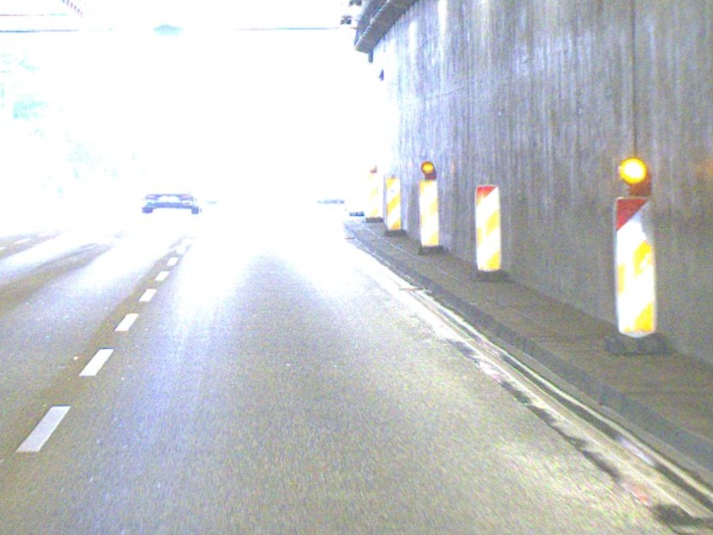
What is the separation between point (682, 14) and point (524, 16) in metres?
14.5

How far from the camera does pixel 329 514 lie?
13.3 metres

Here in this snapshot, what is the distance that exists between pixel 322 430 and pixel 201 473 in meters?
2.77

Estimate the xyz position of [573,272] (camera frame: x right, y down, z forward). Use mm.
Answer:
(2301, 58, 31773)

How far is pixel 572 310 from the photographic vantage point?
93.2 feet

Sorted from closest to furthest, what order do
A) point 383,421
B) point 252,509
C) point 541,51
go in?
1. point 252,509
2. point 383,421
3. point 541,51

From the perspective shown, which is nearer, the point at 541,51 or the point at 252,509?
the point at 252,509

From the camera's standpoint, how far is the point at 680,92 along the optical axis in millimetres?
23541

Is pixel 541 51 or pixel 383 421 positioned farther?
pixel 541 51

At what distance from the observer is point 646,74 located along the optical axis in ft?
85.0

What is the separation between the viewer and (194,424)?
17.6 meters

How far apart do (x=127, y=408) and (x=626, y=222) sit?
9279mm

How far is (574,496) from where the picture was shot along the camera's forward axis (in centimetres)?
1411

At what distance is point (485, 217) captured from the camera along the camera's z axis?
144ft

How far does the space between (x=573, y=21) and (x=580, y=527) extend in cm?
1924

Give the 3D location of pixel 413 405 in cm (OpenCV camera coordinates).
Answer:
(37, 89, 1926)

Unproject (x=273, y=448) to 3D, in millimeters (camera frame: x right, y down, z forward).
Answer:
(-453, 976, 16183)

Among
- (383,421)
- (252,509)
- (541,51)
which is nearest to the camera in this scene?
(252,509)

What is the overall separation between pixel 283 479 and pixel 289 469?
0.25 m

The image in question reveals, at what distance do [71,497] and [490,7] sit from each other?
100 feet

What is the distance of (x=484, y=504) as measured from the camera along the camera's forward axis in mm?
13873

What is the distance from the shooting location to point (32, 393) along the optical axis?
19.6 meters
